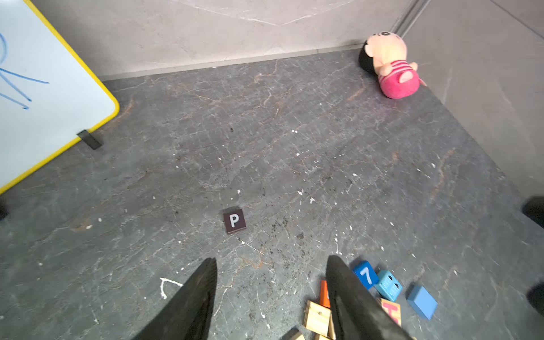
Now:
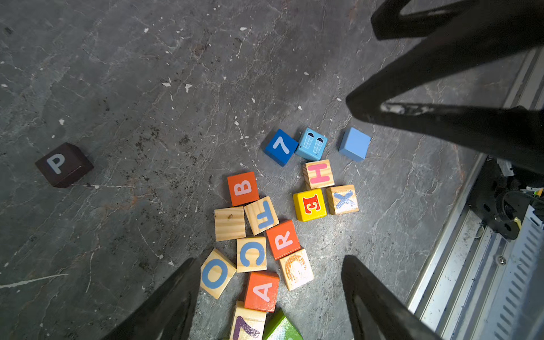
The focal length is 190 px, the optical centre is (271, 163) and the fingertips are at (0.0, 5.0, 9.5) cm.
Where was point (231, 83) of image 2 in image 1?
[339, 209]
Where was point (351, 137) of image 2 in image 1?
[421, 294]
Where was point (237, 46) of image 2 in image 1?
[348, 185]
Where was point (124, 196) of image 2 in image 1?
[255, 257]
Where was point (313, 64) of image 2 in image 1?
[398, 219]
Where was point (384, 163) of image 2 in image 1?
[444, 331]
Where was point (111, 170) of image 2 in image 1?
[254, 235]
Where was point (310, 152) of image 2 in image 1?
[387, 291]
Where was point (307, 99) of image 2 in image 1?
[389, 244]
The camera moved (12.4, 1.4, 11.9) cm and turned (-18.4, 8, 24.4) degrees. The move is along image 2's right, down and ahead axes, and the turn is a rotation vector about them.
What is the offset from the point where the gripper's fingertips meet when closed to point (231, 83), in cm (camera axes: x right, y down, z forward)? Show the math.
Same point in image 1: (339, 209)
Lens distortion: small
Without the rotation = (339, 209) rotated by (18.4, -8, -24.4) degrees = (310, 123)
Shift in x = 310 − 231 = 79 px
Pixels from centre = 310 − 271 = 39 px
Depth = (focal length × move right − pixels from centre × move ahead) ÷ shift = (190 × 12.4 − 39 × 11.9) ÷ 79 = (2356 − 464.1) ÷ 79 = 1891.9 ÷ 79 = 23.9 cm
Right of the camera ≈ -5.0 cm
Down from the camera ≈ -9.4 cm
Offset = (right, down, depth) − fingertips = (-5.0, -9.4, 23.9) − (0.0, 5.0, 9.5) = (-5.0, -14.4, 14.4) cm
Is that point where the fingertips would close? no
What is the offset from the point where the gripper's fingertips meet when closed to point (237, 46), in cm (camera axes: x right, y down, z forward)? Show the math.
Same point in image 1: (348, 185)
Lens distortion: small
Without the rotation = (348, 185) rotated by (18.4, -8, -24.4) degrees = (311, 97)
Shift in x = 311 − 237 = 74 px
Pixels from centre = 311 − 271 = 40 px
Depth = (focal length × move right − pixels from centre × move ahead) ÷ shift = (190 × 12.4 − 40 × 11.9) ÷ 74 = (2356 − 476) ÷ 74 = 1880 ÷ 74 = 25.4 cm
Right of the camera ≈ -4.5 cm
Down from the camera ≈ -14.5 cm
Offset = (right, down, depth) − fingertips = (-4.5, -14.5, 25.4) − (0.0, 5.0, 9.5) = (-4.5, -19.5, 15.9) cm
Is that point where the fingertips would close? no
